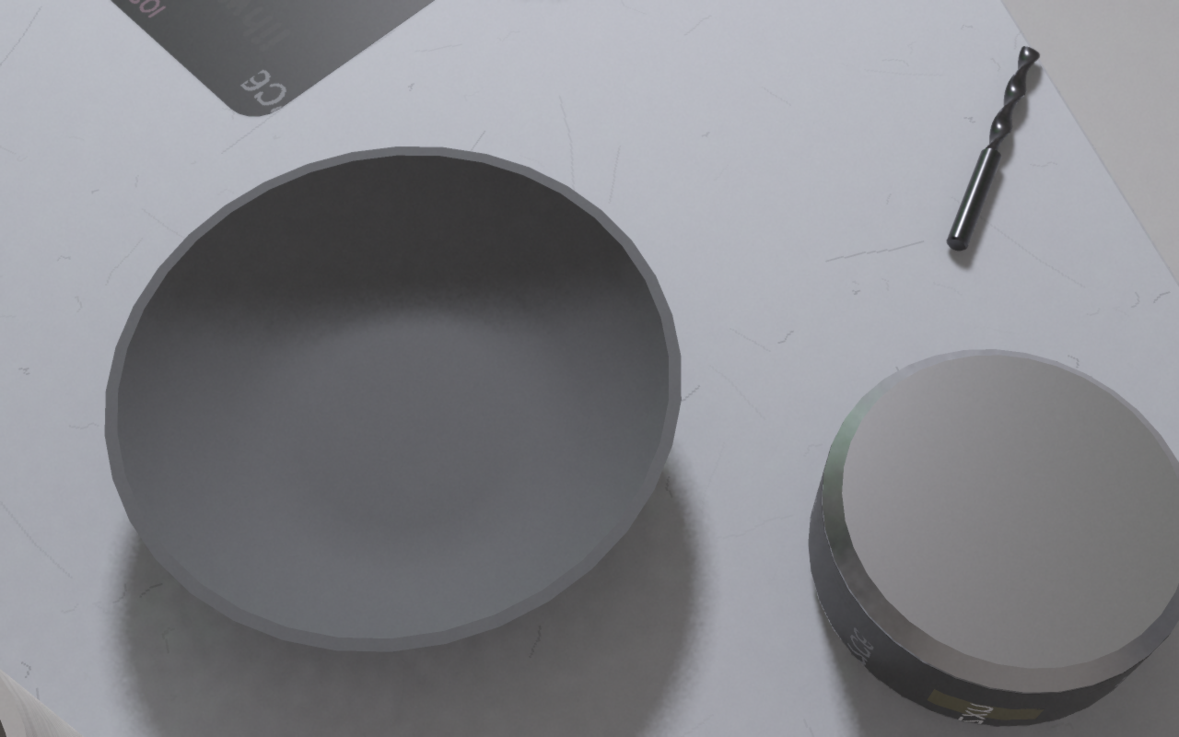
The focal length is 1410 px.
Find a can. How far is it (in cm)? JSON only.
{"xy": [998, 537], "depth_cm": 31.3}
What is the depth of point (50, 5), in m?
0.45
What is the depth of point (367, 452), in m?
0.36
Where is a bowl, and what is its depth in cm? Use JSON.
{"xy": [392, 399], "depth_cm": 36.8}
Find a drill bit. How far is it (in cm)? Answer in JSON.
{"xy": [990, 156], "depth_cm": 40.2}
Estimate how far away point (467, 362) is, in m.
0.37
